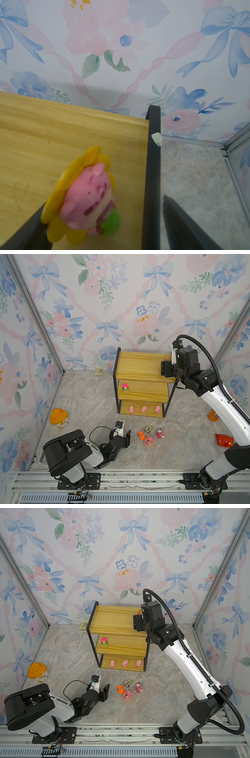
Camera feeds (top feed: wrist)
* **gripper centering move for the flower figurine located at (87, 195) (inches; use signs: + is right and up):** -0.5, 0.6
